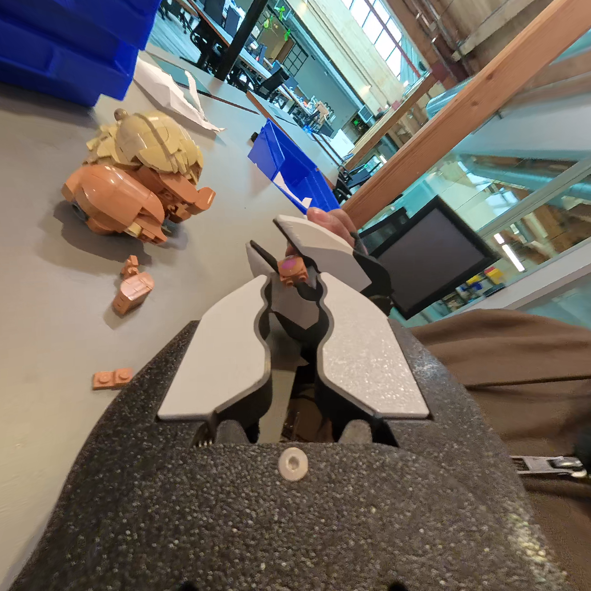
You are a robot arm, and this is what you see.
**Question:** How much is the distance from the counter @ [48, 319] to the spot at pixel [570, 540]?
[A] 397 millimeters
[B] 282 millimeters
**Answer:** B

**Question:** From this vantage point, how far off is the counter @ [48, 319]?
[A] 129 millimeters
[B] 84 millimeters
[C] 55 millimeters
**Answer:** A

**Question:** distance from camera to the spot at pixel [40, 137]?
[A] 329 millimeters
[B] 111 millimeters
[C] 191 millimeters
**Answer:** C

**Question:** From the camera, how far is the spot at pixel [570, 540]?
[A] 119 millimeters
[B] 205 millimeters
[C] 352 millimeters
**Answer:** A

